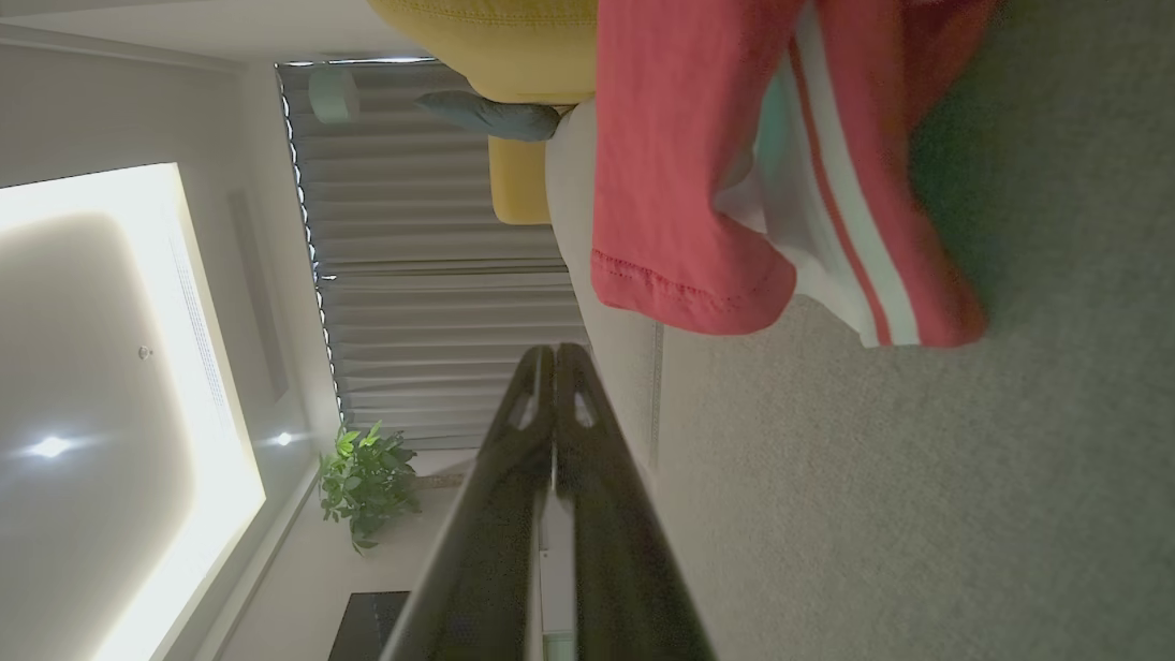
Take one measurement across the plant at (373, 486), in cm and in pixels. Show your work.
Physical size ≈ 61.5 cm
Endpoints: (320, 491), (411, 484)
Size in the image = √((411 − 320)² + (491 − 484)²) = 91 px
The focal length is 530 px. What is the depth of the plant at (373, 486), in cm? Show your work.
Distance = focal length × physical size ÷ size in the image = 530 × 61.5 ÷ 91 = 358.2 cm
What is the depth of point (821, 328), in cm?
19.9
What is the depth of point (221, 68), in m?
3.34
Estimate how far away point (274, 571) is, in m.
3.36
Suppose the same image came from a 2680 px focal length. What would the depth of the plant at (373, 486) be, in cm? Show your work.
Distance = focal length × physical size ÷ size in the image = 2680 × 61.5 ÷ 91 = 1811.2 cm
